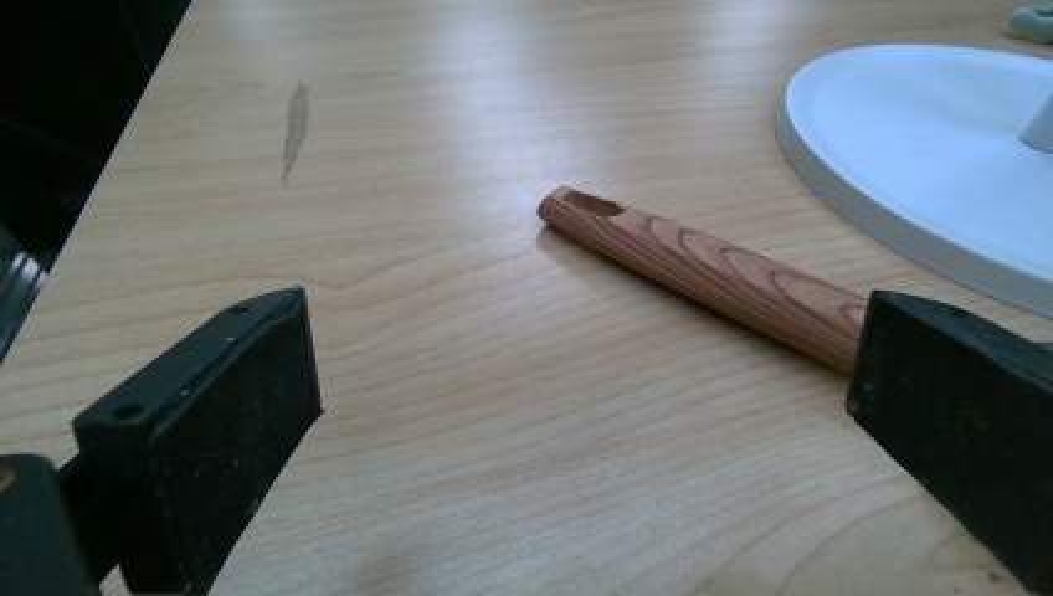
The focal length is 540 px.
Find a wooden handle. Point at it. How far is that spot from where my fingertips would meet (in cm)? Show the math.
Where the fingertips would meet: pixel (574, 307), depth ≈ 11.2 cm
Wooden handle: pixel (798, 309), depth ≈ 14.3 cm
Forward = object depth - fingertip depth = 14.3 - 11.2 = 3.1 cm
Right of the fingertips ≈ 6.3 cm
Down from the fingertips ≈ 0.1 cm
Total distance = sqrt(forward^2 + right^2 + down^2) = sqrt(3.1^2 + 6.3^2 + 0.1^2) = 7.0 cm
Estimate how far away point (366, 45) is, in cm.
30.9
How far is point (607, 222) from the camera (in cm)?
17.3
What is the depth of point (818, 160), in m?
0.210
